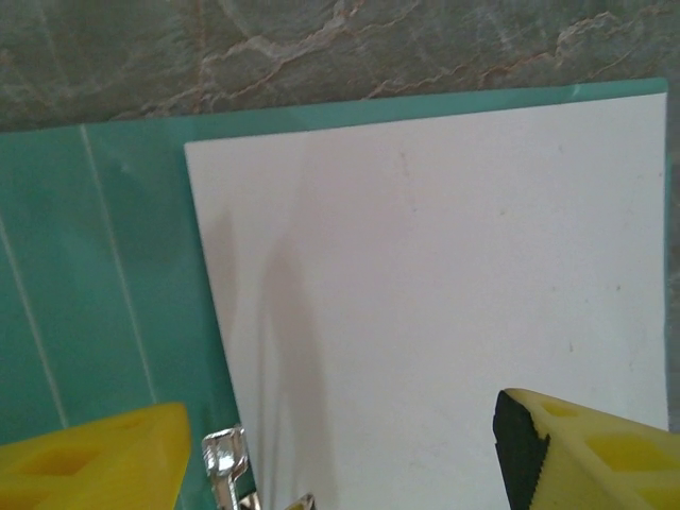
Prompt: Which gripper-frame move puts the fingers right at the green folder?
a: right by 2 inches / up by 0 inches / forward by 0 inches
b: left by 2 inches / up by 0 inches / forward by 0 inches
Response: b: left by 2 inches / up by 0 inches / forward by 0 inches

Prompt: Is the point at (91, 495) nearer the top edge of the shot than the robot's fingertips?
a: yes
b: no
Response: b: no

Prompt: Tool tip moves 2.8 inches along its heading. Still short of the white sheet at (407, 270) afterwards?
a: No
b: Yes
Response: a: No

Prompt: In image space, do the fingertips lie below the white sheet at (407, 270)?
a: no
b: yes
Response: b: yes

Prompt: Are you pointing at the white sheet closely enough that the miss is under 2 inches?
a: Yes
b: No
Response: a: Yes

